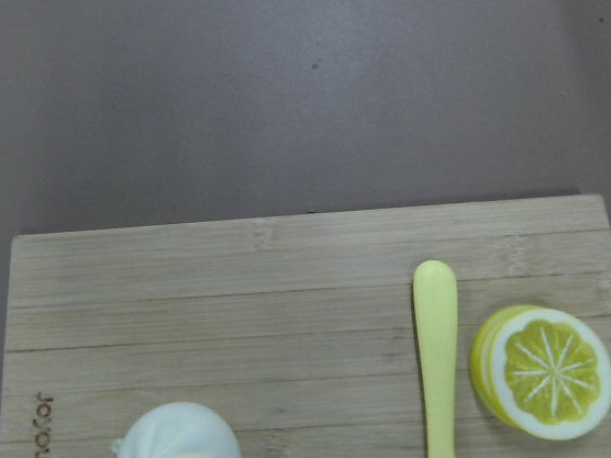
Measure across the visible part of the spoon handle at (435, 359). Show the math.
True span ≈ 1.7 cm
Opposite edges: (420, 359), (455, 359)
Span in the image = 455 − 420 = 35 px
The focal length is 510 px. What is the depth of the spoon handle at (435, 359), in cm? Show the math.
Distance from the camera = focal length × true span ÷ span in the image = 510 × 1.7 ÷ 35 = 24.8 cm
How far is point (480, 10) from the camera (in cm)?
32.9
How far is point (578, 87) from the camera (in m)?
0.312
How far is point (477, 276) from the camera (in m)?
0.269
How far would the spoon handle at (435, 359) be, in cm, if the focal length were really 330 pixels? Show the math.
Distance from the camera = focal length × true span ÷ span in the image = 330 × 1.7 ÷ 35 = 16.0 cm
